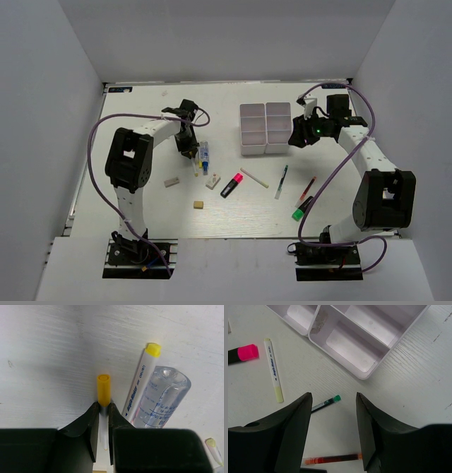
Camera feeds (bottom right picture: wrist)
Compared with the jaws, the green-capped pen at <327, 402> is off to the left.
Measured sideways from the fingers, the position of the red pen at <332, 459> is 0.009 m left.
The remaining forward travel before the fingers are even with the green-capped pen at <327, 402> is 0.060 m.
